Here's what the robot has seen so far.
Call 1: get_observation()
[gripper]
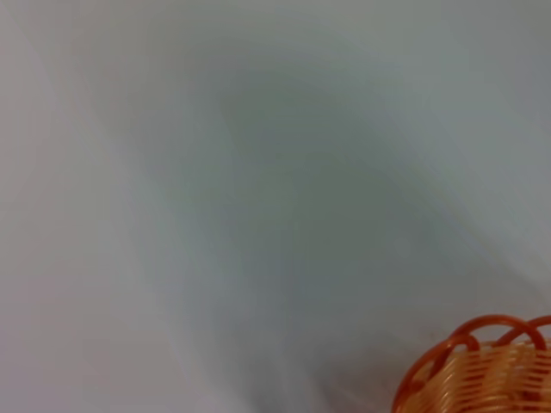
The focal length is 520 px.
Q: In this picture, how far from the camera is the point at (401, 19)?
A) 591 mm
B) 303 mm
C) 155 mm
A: B
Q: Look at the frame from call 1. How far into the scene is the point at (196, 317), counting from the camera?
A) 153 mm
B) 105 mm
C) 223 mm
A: C
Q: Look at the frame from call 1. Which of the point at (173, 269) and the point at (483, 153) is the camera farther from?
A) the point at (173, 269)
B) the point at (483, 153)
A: B
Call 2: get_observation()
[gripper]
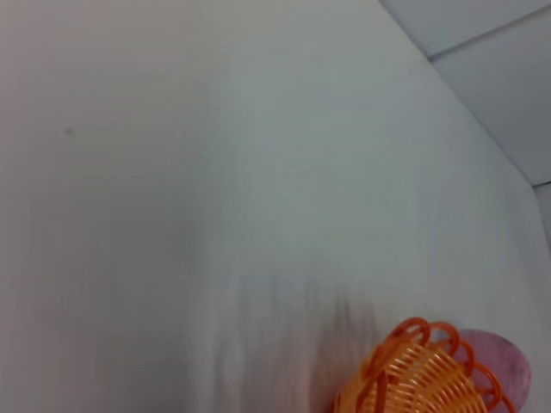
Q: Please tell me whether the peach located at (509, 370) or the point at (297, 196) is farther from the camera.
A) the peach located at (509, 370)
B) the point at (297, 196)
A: A
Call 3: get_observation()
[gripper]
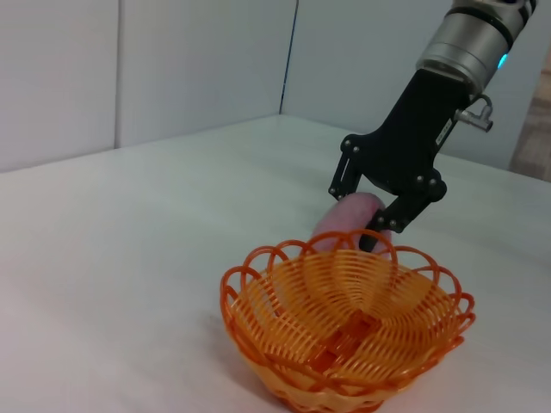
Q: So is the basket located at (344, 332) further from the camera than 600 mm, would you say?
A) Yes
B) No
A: B
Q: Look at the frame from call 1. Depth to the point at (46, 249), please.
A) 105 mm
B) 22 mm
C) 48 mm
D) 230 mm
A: D
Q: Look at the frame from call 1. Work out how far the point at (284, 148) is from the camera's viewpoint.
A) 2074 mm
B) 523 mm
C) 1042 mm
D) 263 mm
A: D
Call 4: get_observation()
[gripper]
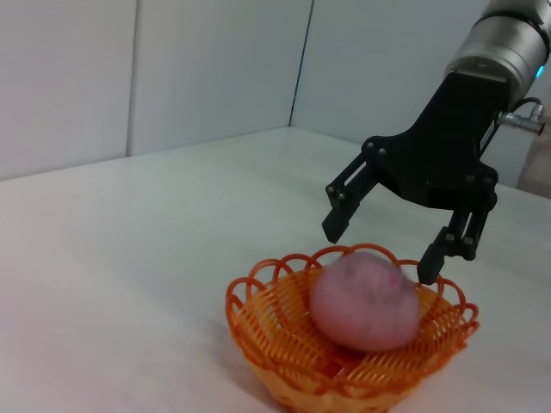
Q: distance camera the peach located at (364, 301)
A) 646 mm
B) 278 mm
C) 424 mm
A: B
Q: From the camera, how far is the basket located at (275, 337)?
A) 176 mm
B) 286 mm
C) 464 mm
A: B
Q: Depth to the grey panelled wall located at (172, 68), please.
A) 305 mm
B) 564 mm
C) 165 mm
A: B
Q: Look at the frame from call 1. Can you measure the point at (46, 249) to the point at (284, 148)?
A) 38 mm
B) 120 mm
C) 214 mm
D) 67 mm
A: B
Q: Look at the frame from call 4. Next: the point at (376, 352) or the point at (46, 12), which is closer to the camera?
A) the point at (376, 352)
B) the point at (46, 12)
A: A
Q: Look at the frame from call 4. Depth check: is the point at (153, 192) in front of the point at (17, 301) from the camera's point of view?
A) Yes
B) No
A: B
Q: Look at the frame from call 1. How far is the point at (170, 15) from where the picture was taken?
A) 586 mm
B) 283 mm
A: B
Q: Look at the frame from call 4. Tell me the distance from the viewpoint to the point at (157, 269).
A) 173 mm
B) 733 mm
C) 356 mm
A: C
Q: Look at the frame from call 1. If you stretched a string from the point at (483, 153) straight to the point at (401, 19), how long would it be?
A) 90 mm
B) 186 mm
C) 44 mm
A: A
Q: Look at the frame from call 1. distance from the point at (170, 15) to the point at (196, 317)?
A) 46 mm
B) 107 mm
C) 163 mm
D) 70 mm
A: C
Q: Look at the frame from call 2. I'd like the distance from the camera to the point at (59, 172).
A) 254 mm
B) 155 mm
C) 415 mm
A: B
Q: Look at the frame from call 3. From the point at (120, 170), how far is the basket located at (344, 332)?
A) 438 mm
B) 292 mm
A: B
